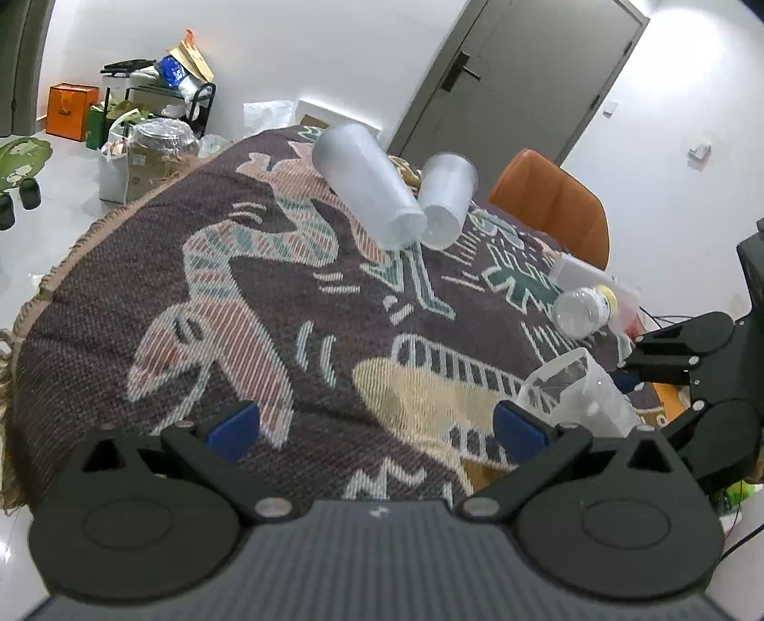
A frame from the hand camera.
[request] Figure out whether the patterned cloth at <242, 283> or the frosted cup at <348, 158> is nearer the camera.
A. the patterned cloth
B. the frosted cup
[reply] A
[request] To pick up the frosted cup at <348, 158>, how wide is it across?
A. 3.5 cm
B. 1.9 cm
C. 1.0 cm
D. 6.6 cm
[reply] D
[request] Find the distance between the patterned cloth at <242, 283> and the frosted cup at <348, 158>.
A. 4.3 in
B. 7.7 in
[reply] B
